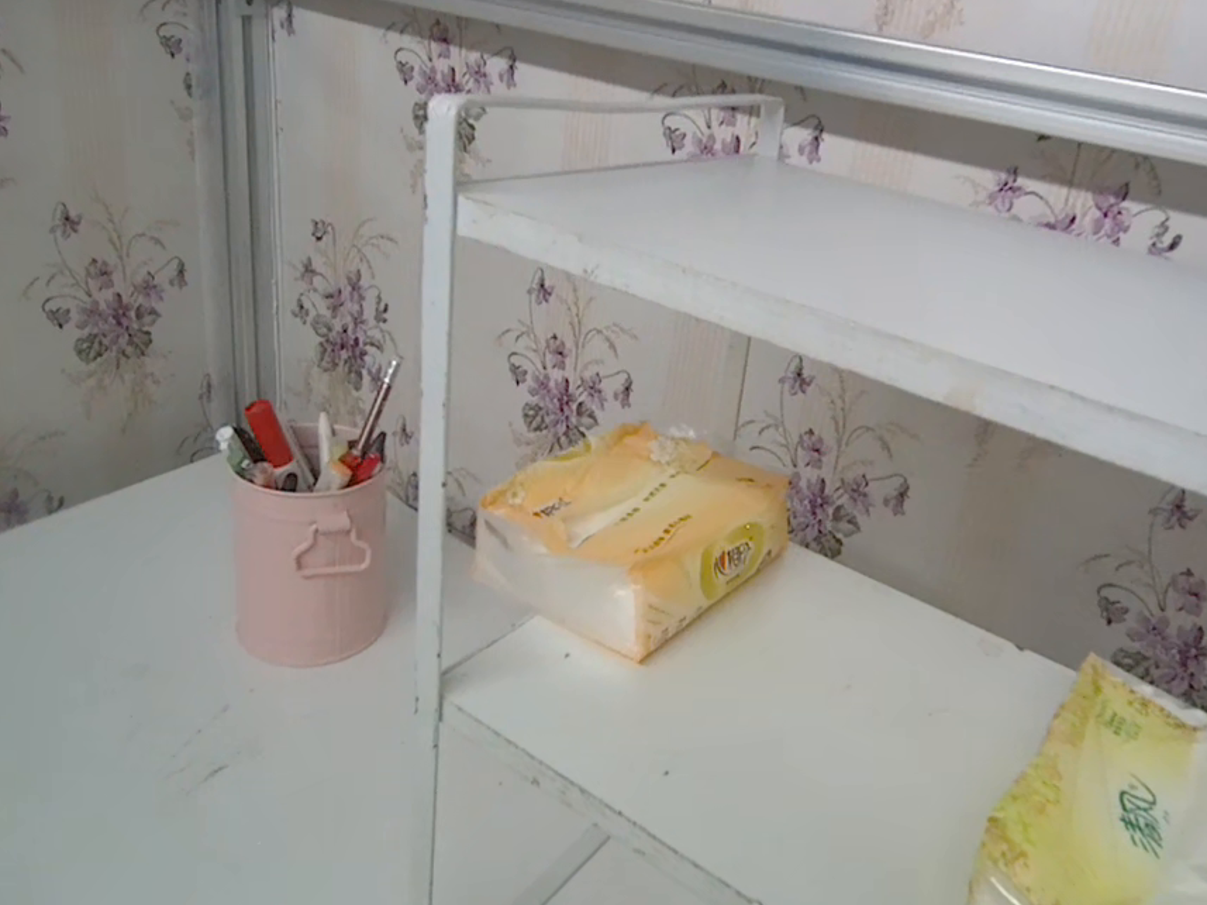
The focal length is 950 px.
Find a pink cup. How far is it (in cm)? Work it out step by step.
Pixel: (313, 565)
Edges: (311, 494), (315, 664)
Span in pixels = √((315 - 311)² + (664 - 494)²) = 170 px
True span ≈ 10.8 cm
Distance = focal length × true span / span in pixels = 950 × 10.8 / 170 = 60.4 cm
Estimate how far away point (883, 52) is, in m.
0.49
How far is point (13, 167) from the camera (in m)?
0.66
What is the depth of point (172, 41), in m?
0.73
